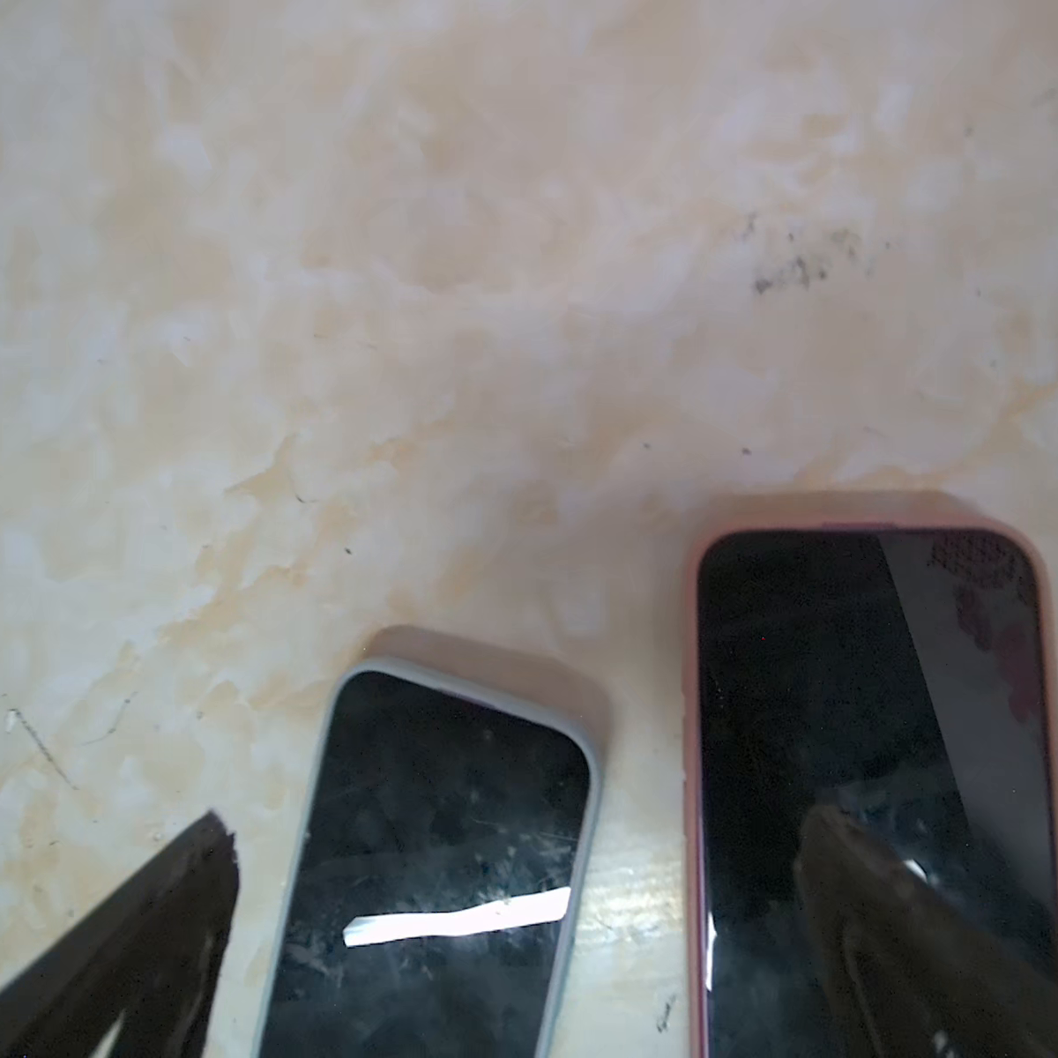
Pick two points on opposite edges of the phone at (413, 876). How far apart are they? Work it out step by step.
Actual size ~ 7.4 cm
Opposite edges: (298, 852), (575, 911)
Size in pixels = sqrt((575 - 298)**2 + (911 - 852)**2) = 283 px
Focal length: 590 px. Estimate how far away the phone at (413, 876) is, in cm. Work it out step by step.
Depth = focal length * actual size / size in pixels = 590 * 7.4 / 283 = 15.4 cm
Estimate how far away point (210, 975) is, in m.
0.087
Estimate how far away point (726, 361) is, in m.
0.153
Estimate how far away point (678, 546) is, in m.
0.152
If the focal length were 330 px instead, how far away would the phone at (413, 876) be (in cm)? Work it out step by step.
Depth = focal length * actual size / size in pixels = 330 * 7.4 / 283 = 8.6 cm
